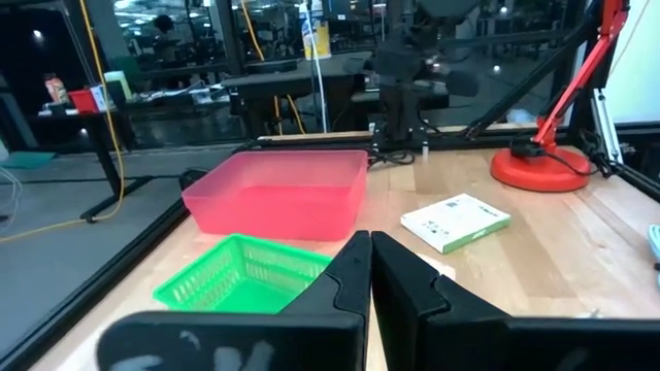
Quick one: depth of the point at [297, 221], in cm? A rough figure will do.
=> Close to 45 cm.
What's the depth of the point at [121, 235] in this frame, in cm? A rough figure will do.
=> Close to 214 cm.
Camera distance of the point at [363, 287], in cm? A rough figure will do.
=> About 7 cm.
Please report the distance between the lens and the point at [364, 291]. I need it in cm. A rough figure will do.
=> Estimated at 7 cm.
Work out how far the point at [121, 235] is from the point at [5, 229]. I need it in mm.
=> Somewhere around 1028 mm.
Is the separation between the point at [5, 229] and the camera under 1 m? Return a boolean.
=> false
